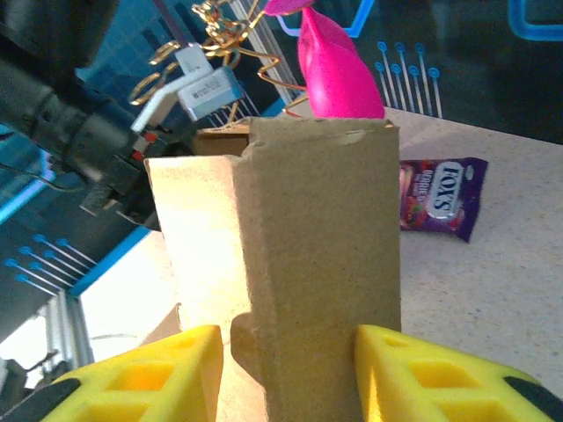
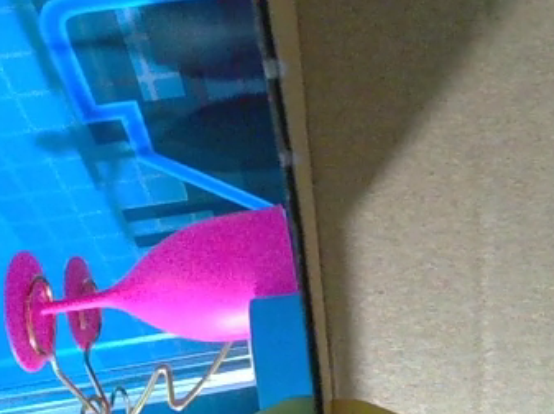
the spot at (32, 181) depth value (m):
0.590
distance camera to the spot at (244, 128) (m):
0.566
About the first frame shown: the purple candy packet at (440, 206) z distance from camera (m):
0.435
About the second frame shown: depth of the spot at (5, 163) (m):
0.571
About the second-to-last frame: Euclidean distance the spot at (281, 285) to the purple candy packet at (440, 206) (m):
0.410
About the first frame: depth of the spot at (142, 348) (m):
0.076
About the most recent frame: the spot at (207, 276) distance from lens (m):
0.386
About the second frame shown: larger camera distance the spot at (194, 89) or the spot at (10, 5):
spot at (194, 89)
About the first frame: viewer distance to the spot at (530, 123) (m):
0.457
